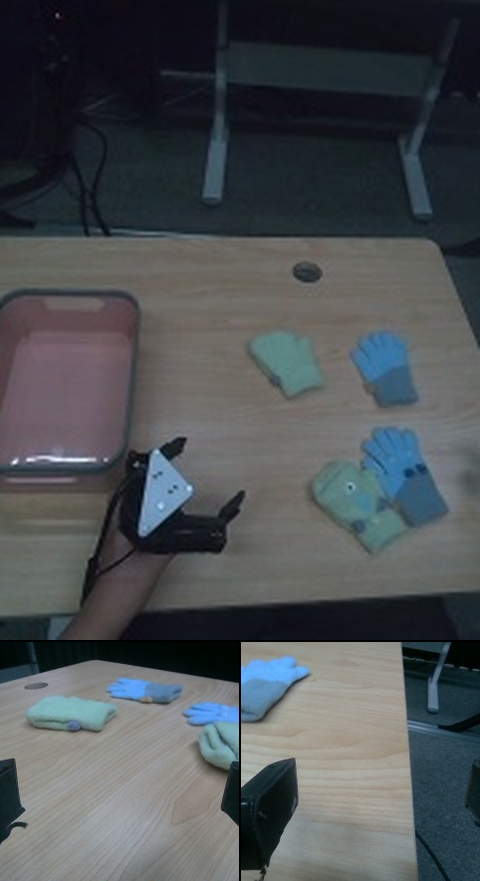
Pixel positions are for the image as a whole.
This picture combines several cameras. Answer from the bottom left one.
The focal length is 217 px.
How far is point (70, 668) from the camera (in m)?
0.565
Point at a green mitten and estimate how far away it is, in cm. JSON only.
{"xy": [71, 715], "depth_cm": 27.8}
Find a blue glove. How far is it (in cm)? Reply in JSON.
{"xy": [145, 690], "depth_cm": 36.3}
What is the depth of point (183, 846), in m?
0.143
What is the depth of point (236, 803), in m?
0.084
